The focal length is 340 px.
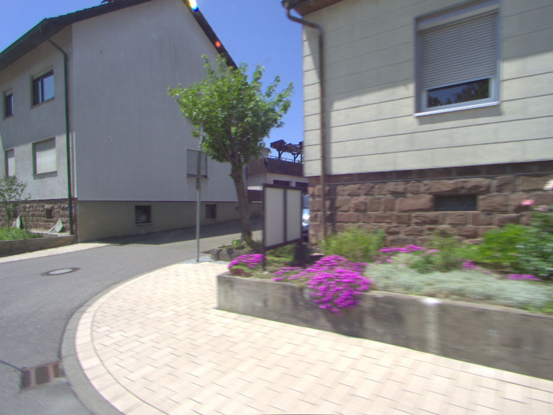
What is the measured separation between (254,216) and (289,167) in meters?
8.19

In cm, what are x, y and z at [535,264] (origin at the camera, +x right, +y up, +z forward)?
(260, -55, 324)

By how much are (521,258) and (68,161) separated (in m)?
14.4

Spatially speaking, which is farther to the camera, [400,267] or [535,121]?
[535,121]

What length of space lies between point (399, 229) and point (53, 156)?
14.2m

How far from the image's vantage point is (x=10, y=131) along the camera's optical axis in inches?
667

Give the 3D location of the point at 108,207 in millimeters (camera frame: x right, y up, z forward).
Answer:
(-6543, -12, 13731)

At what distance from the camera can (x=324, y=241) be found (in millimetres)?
5390

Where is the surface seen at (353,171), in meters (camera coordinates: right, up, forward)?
(1.40, 0.64, 6.13)

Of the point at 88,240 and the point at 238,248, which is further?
the point at 88,240

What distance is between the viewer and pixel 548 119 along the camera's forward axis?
4350 millimetres

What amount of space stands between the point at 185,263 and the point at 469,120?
6.65 meters

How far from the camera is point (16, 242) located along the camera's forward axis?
1118 centimetres

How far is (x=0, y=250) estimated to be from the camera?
10881 mm

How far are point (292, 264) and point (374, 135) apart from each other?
2.62m

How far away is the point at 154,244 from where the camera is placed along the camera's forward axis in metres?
11.8

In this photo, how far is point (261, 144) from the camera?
10.0 meters

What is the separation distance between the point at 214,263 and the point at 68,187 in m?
8.48

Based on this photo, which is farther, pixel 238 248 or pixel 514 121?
pixel 238 248

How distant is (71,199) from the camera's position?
12.9m

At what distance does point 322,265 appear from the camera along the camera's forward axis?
4643 mm

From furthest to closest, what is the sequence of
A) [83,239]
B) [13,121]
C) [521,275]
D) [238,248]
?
[13,121], [83,239], [238,248], [521,275]

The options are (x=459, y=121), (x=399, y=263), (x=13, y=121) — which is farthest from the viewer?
(x=13, y=121)
